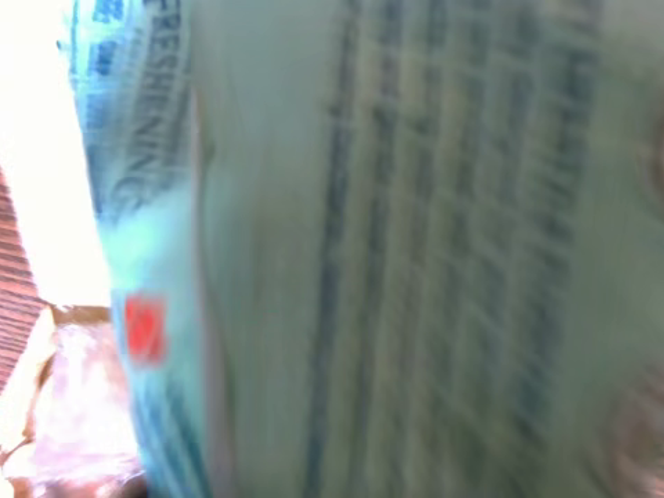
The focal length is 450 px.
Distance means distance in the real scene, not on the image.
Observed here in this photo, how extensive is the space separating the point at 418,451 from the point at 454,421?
1.2 centimetres

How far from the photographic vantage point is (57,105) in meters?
0.111

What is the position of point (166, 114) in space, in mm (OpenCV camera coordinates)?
(-38, -31, 106)

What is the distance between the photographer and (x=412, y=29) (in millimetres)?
89

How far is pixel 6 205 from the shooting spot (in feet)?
0.409

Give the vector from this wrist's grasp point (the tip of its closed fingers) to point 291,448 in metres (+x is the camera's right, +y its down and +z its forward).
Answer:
(-0.017, 0.016, 0.018)

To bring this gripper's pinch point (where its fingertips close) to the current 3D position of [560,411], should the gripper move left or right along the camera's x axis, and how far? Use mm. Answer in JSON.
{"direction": "right", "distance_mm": 45}

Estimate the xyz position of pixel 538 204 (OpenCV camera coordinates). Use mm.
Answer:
(43, -9, 89)

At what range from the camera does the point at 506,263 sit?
0.094 metres

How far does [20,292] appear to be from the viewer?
0.429 ft

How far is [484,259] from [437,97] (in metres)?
0.035

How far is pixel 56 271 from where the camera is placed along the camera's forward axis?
0.406ft

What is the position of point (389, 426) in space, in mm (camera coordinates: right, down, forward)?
(14, 43, 108)

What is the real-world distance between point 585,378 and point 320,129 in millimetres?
81

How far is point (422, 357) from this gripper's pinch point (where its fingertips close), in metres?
0.018

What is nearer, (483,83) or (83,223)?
(483,83)

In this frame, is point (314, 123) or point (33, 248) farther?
point (33, 248)

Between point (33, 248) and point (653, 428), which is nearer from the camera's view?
point (653, 428)

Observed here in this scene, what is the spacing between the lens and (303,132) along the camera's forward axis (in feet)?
0.326

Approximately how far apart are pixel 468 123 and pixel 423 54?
1.7 centimetres

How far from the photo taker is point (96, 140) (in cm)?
11.1

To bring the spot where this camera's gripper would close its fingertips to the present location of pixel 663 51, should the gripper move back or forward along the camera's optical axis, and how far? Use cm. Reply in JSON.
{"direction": "back", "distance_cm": 1.8}

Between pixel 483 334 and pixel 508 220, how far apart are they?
0.026 metres

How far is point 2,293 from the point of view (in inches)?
5.22

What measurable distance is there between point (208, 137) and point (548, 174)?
75mm
